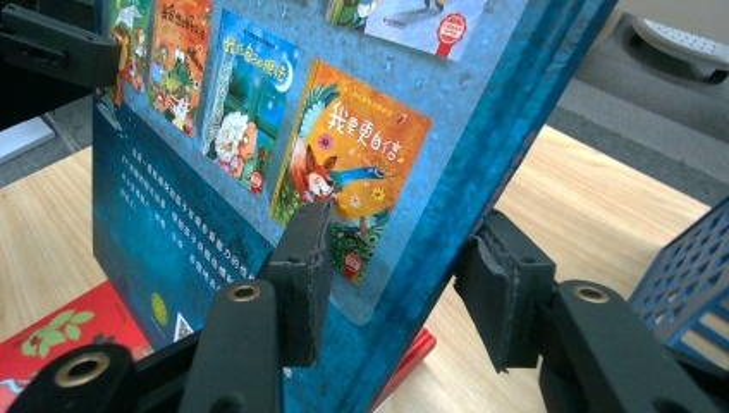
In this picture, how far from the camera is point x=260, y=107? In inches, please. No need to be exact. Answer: About 5 in.
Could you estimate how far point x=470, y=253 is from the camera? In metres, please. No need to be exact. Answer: About 0.08 m.
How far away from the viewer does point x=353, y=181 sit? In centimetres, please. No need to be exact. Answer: About 9 cm.
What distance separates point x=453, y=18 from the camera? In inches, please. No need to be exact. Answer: About 3 in.
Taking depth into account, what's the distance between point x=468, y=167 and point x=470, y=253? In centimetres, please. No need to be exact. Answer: About 2 cm.
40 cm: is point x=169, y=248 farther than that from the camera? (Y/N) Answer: N.
